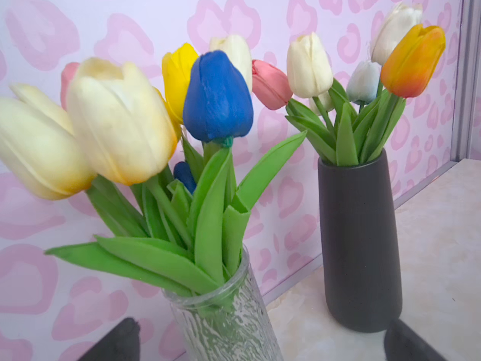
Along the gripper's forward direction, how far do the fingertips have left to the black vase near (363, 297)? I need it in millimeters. 152 millimeters along the approach axis.
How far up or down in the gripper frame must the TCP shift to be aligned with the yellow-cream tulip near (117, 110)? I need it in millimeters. You'd move 69 millimeters up.
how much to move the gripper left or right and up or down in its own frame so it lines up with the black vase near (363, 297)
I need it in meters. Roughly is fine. The gripper should go 0.13 meters to the right and 0.16 meters down.
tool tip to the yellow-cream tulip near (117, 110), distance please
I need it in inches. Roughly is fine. My estimate: 4 inches.
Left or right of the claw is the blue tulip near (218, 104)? left
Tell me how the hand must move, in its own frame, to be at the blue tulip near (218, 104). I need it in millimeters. Using the gripper's own axes, the move from the fingertips to the blue tulip near (218, 104) is 17 millimeters to the left, 65 millimeters up and 65 millimeters forward.
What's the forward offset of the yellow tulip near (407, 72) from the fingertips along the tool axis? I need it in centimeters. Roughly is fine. I'd say 13 centimeters.
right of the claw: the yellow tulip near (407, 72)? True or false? true
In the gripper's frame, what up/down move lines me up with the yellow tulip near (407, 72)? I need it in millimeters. Move the gripper 74 millimeters up.
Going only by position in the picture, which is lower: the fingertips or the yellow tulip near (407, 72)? The fingertips are lower in the picture.
